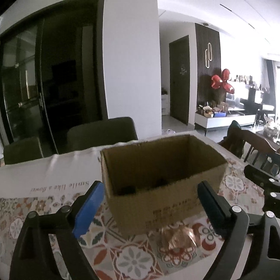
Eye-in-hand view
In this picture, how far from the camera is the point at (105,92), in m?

I'd say 1.229m.

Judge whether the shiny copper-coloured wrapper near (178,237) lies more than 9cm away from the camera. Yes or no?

Yes.

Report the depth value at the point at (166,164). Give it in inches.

Somewhere near 13.8in.

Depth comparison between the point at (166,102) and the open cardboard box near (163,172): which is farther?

The point at (166,102), by depth.

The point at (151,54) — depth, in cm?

118.3cm.

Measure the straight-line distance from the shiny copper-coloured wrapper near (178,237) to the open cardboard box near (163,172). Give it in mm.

Close to 190mm.

